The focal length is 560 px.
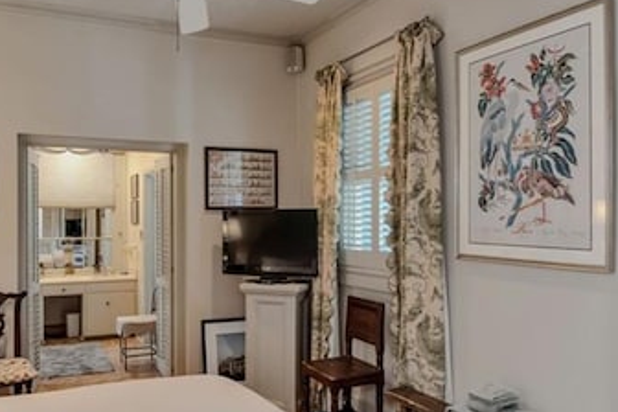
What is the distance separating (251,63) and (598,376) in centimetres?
336

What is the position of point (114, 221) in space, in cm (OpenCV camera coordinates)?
(-261, 21, 728)

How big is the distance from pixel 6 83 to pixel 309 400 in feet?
10.3

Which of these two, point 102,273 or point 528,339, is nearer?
point 528,339

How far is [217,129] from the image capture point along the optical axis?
178 inches

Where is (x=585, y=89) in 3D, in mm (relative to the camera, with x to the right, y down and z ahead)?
(1155, -485, 2590)

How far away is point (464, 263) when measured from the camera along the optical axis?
10.4 ft

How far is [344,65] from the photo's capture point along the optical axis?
4233 mm

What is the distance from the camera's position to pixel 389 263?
3577 millimetres

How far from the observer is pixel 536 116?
2.80 metres

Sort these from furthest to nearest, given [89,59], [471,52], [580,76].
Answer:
[89,59], [471,52], [580,76]

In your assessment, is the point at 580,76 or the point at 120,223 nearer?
the point at 580,76

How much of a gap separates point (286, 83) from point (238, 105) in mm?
493

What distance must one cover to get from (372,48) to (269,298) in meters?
1.90

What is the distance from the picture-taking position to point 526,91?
2.86 metres

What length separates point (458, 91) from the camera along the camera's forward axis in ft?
10.6

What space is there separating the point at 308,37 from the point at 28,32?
2146 millimetres

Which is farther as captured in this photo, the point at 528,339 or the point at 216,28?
the point at 216,28

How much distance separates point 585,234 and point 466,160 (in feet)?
2.59

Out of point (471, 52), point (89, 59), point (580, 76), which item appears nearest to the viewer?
point (580, 76)

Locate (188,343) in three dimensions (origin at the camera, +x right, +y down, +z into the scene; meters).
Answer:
(-0.98, 1.10, 4.37)

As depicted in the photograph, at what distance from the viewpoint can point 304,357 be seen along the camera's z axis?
4309 mm

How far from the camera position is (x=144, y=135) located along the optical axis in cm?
423
